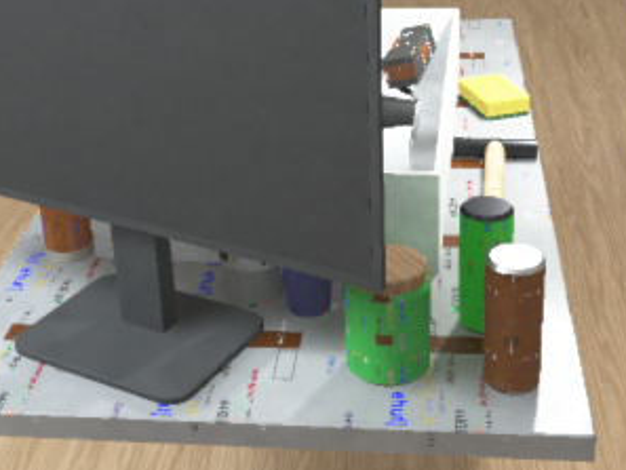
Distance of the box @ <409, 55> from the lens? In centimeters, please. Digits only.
153
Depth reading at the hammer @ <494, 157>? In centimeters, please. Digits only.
152
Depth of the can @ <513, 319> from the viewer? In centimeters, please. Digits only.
107
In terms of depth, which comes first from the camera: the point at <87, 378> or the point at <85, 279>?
point at <87, 378>
